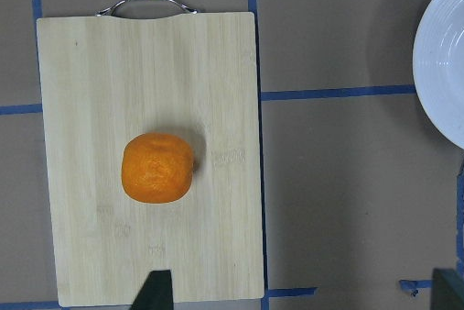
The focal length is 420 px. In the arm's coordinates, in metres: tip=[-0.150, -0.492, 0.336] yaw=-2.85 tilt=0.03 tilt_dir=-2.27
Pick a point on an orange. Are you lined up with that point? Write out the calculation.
Orange: at (157, 159)
Spot straight below the gripper: (269, 151)
Gap right in the picture ≈ -0.116 m
Gap up in the picture ≈ 0.003 m
Picture right, in the arm's axes = (cos(yaw), sin(yaw)) = (cos(-2.85), sin(-2.85)) = (-0.958, -0.287)
Picture up, in the arm's axes = (-sin(yaw), cos(yaw)) = (0.287, -0.958)
Move = gap right × picture right + gap up × picture up = -0.116 × (-0.958, -0.287) + 0.003 × (0.287, -0.958) = (0.112, 0.030) m
New position = tip + move = (-0.150, -0.492) + (0.112, 0.030) = (-0.038, -0.462) m
Length of the move = √(0.112² + 0.030²) = 0.116 m
Lined up (within 0.02 m)? 0.116 ≥ 0.02, so no
